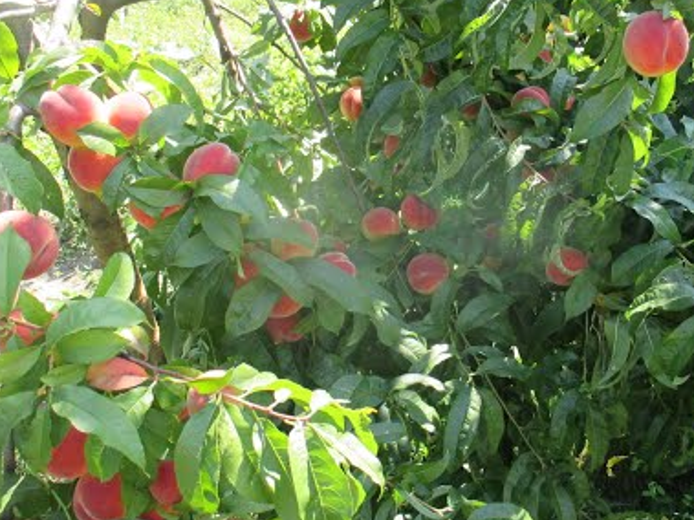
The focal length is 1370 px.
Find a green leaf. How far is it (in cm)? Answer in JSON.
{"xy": [99, 420], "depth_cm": 118.4}
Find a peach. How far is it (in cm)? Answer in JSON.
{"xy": [32, 235], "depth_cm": 135.9}
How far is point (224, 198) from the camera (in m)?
1.392
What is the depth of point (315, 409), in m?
1.281
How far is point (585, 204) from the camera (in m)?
1.784
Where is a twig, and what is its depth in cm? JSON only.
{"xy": [303, 65], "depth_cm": 184.8}
